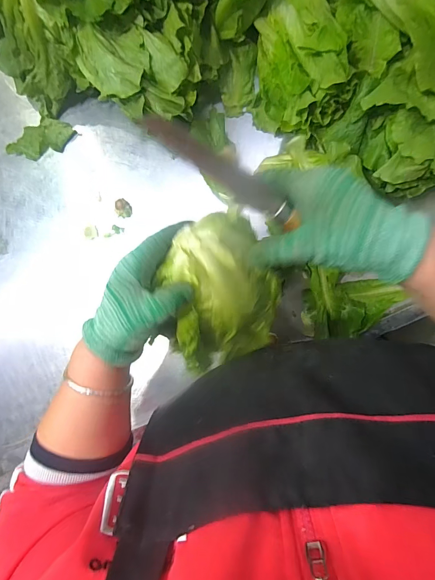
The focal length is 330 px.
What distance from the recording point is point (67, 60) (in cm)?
42.0

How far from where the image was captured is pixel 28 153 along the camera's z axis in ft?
1.656

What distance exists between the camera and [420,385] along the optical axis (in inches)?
8.41

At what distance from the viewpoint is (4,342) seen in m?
0.518

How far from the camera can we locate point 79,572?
6.92 inches

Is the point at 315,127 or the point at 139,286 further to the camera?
the point at 315,127

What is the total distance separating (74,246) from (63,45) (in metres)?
0.253

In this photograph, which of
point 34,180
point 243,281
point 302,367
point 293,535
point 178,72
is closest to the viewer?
point 293,535

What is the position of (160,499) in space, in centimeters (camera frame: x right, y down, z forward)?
(-3.6, 13.2, 20.8)

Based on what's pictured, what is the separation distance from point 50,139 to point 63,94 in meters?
0.067

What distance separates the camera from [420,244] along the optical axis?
217mm

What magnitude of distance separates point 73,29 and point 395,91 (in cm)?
36.7

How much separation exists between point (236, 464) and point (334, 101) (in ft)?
1.226

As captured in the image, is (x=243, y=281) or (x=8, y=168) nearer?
(x=243, y=281)

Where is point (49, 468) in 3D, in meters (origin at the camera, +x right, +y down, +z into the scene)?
(-0.150, 0.159, 0.294)

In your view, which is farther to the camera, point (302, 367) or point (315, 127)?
point (315, 127)

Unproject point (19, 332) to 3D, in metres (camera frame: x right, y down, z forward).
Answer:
(-0.309, 0.066, 0.514)

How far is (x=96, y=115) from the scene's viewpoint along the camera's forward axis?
49.6 cm

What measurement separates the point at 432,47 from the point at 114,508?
477 millimetres

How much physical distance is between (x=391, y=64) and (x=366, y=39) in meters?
0.038

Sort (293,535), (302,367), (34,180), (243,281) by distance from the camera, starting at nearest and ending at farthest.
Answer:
(293,535) < (302,367) < (243,281) < (34,180)

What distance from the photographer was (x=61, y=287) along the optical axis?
1.643 ft

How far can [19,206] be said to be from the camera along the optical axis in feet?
1.687
